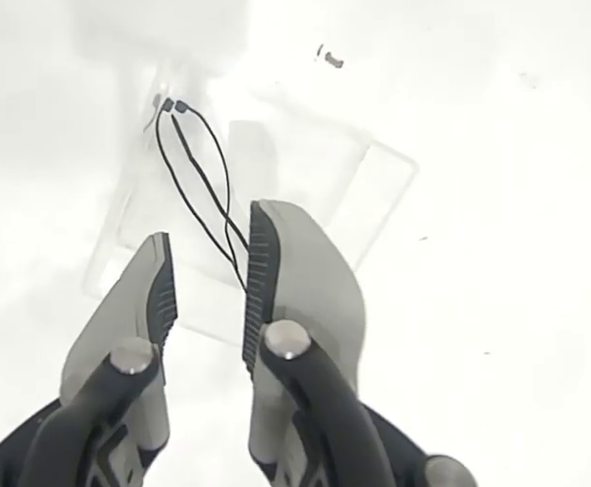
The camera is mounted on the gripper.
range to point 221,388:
24.1 centimeters.
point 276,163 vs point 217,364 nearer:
Point 276,163.
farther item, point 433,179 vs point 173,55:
Point 433,179.
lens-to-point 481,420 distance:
27.5 centimeters.
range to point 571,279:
24.5 centimeters.
